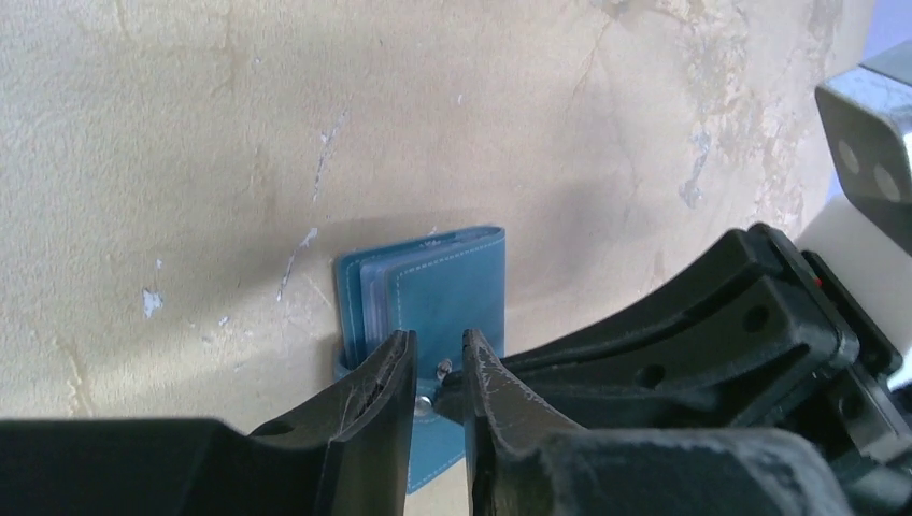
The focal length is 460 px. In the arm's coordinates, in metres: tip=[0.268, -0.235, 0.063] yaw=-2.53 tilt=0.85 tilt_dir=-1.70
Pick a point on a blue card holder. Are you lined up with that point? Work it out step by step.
Blue card holder: at (423, 285)
Where the gripper would land if lowered straight down: (385, 310)
Error right in the image ≈ 0.016 m
Error up in the image ≈ 0.007 m
Image right, in the arm's axes = (cos(yaw), sin(yaw)) = (cos(-2.53), sin(-2.53)) = (-0.819, -0.574)
Image up, in the arm's axes = (-sin(yaw), cos(yaw)) = (0.574, -0.819)
Move = error right × image right + error up × image up = 0.016 × (-0.819, -0.574) + 0.007 × (0.574, -0.819) = (-0.009, -0.015) m
Goal = tip + move = (0.268, -0.235) + (-0.009, -0.015) = (0.259, -0.250) m
Distance to move = √((-0.009)² + (-0.015)²) = 0.017 m
Lined up (within 0.02 m)? 0.017 < 0.02, so yes
